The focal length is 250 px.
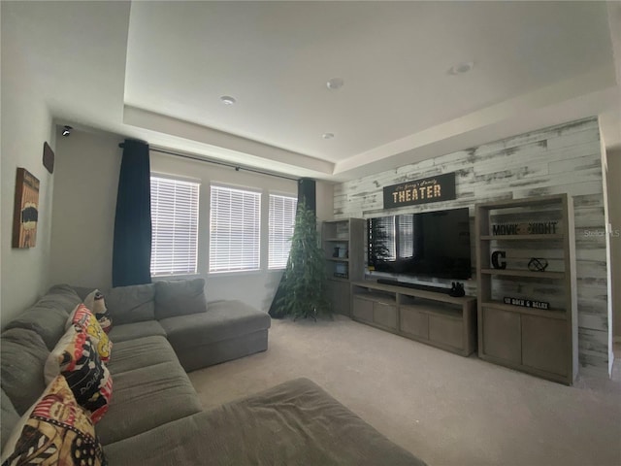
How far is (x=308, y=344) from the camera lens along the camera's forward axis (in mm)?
3225

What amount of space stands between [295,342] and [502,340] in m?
2.30

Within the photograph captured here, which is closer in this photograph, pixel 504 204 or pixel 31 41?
pixel 31 41

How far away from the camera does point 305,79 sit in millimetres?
2219

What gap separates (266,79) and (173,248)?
2591mm

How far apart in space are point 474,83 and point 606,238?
197cm

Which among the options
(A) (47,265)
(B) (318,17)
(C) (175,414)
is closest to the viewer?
(C) (175,414)

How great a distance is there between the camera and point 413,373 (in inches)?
98.9

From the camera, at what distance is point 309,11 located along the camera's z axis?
1.58 m

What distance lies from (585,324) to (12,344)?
14.2ft

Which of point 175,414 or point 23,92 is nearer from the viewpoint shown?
point 175,414

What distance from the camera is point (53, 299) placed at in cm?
203

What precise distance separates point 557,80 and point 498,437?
2.89 metres

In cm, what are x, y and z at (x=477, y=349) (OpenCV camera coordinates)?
(188, 130, 285)

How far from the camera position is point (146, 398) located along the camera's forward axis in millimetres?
1420

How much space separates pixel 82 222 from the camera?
2971 millimetres

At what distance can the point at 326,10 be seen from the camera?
1.57 metres

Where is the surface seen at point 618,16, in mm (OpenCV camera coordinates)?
(1813, -1270, 1493)

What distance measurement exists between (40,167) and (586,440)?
4586 mm

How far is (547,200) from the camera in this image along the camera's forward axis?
8.12 ft

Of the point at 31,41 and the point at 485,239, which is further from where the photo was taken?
the point at 485,239

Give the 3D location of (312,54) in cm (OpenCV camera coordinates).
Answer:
(2, -136, 193)

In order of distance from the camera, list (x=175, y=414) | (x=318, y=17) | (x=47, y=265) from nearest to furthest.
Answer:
(x=175, y=414) < (x=318, y=17) < (x=47, y=265)
